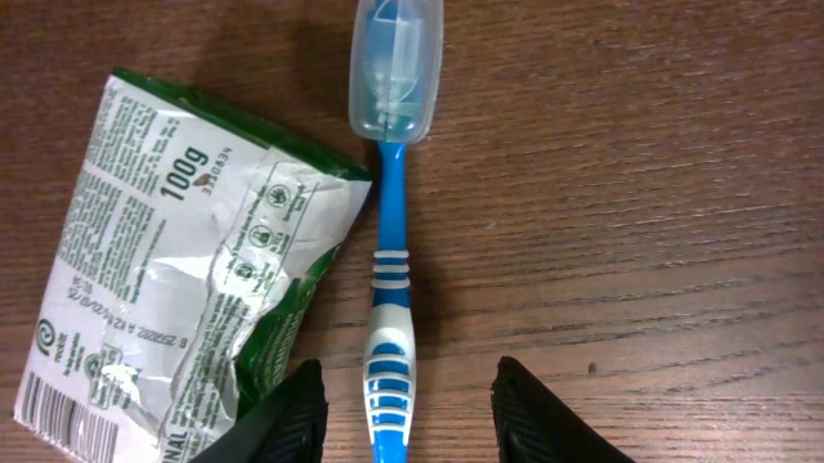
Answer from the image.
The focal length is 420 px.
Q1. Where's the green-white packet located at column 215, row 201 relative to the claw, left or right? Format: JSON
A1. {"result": "left"}

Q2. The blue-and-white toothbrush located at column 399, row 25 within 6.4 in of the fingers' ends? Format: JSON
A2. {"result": true}

